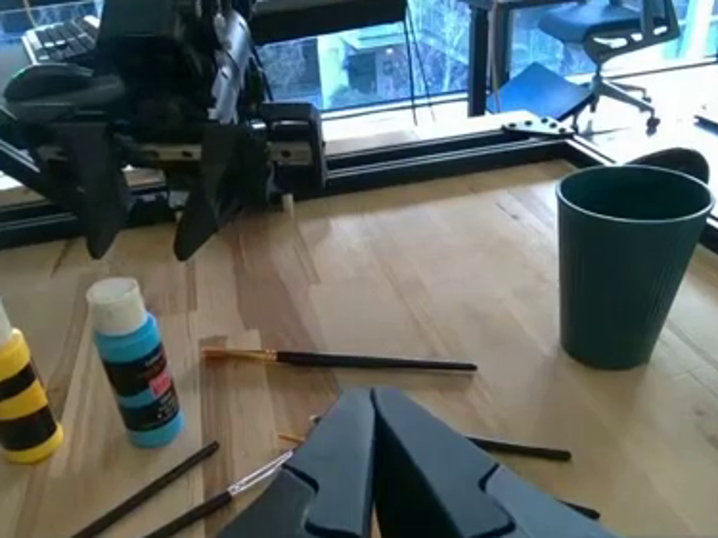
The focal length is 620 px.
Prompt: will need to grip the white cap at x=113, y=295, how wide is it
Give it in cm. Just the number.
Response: 2.7

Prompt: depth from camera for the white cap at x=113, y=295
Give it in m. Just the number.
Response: 0.316

